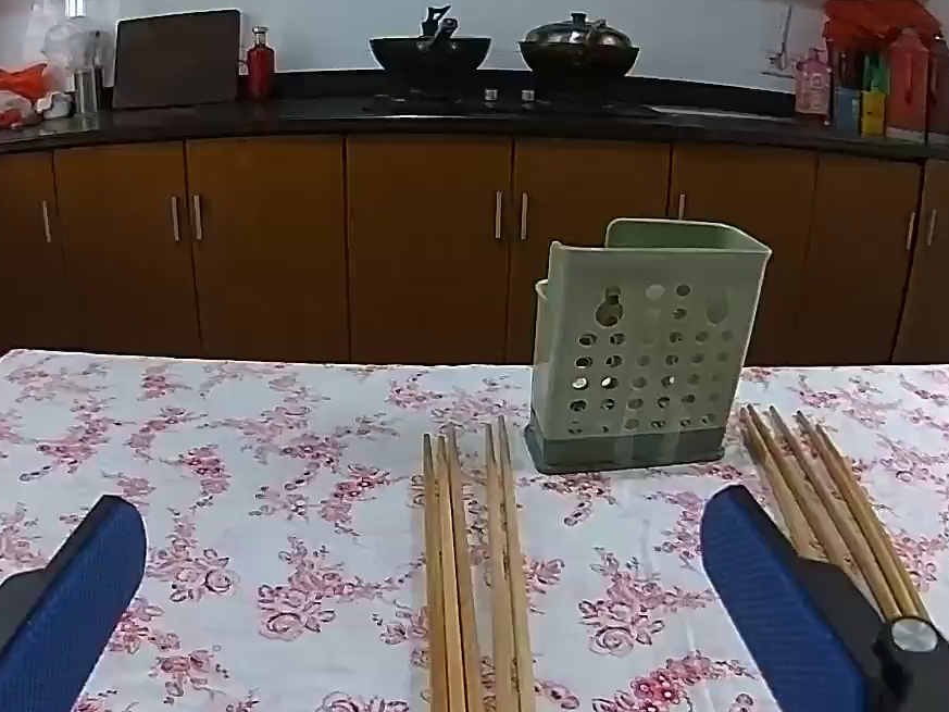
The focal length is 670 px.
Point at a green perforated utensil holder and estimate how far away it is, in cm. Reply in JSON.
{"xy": [648, 351], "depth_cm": 37.3}
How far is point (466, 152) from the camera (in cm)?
148.1
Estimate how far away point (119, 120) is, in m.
1.655
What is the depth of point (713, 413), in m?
0.396
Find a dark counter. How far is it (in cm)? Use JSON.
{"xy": [426, 111], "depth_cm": 152.7}
